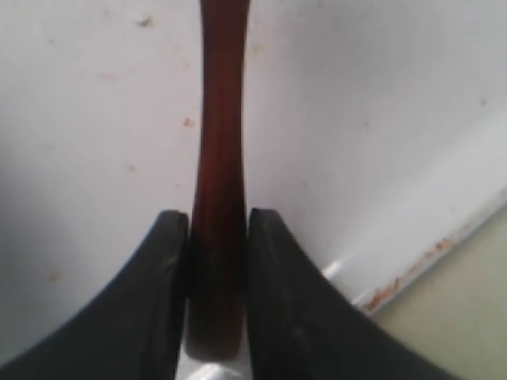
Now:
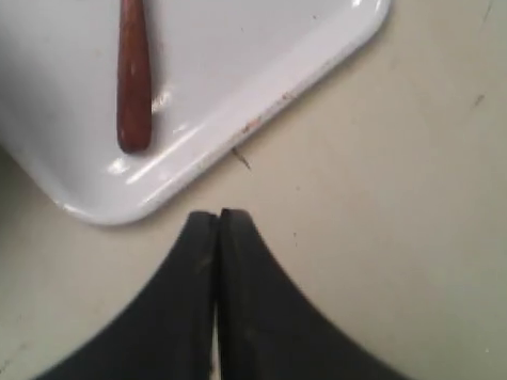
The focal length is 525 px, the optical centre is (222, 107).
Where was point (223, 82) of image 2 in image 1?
[334, 214]
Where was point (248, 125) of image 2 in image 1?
[377, 296]
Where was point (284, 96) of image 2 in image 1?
[439, 245]
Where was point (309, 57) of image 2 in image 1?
[478, 175]
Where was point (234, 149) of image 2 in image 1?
hidden
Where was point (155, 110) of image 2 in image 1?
hidden
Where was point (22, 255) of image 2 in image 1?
out of view
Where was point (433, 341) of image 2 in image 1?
out of view
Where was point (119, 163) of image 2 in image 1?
hidden
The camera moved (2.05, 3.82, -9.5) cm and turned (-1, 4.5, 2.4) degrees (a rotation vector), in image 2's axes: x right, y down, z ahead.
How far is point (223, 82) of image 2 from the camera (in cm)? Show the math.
In image 1: (334, 214)
Lens distortion: small
Without the rotation = (334, 214) rotated by (1, -4.5, -2.4) degrees = (295, 199)
Disparity in y = 199 - 82 = 117 px
Pixels from centre = 199 - 107 = 92 px
Depth = (focal length × move down - pixels from centre × move ahead) / disparity = (525 × 3.82 - 92 × (-9.5)) / 117 = (2005.5 - (-874)) / 117 = 2879.5 / 117 = 24.6 cm
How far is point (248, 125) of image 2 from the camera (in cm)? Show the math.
In image 1: (377, 296)
Lens distortion: small
Without the rotation = (377, 296) rotated by (1, -4.5, -2.4) degrees = (340, 276)
Disparity in y = 276 - 125 = 151 px
Pixels from centre = 276 - 107 = 169 px
Depth = (focal length × move down - pixels from centre × move ahead) / disparity = (525 × 3.82 - 169 × (-9.5)) / 151 = (2005.5 - (-1605.5)) / 151 = 3611 / 151 = 23.9 cm
